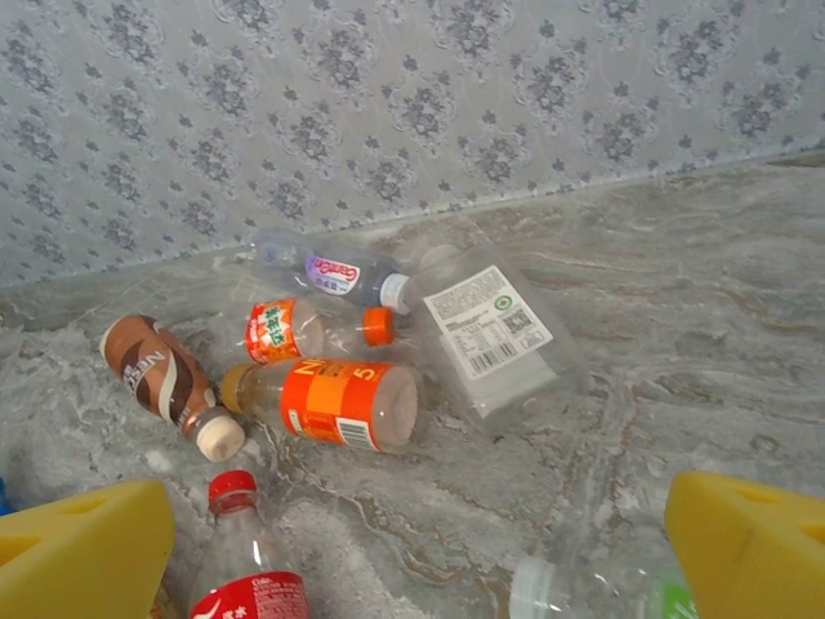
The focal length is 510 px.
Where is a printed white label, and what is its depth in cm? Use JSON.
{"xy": [487, 325], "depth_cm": 34.3}
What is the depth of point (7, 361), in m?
0.56
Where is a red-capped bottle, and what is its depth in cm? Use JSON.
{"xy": [248, 579], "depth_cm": 26.3}
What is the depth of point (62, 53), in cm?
45.2
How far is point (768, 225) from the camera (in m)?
0.40
